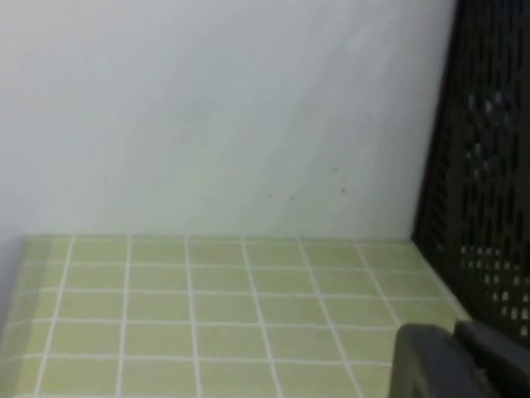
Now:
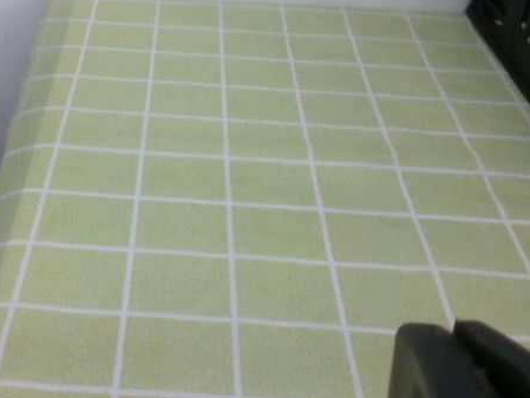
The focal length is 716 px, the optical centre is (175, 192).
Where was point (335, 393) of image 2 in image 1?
out of view
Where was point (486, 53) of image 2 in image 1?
[433, 279]
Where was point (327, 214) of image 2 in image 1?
out of view
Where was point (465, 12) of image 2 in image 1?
[410, 238]
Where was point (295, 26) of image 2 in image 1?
[257, 259]
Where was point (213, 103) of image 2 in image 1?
[184, 342]
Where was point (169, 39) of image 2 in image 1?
[141, 277]
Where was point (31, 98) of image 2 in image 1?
[11, 346]
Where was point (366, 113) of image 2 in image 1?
[328, 346]
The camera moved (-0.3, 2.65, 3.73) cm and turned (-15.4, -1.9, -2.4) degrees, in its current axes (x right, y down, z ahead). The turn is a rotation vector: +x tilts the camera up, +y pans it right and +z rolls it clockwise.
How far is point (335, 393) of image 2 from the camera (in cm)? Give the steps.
Same point in image 1: out of view, so can't triangulate
Estimated depth ≈ 28.6 cm
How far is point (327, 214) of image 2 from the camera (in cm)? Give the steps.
Same point in image 1: out of view, so can't triangulate
Estimated depth ≈ 37.8 cm
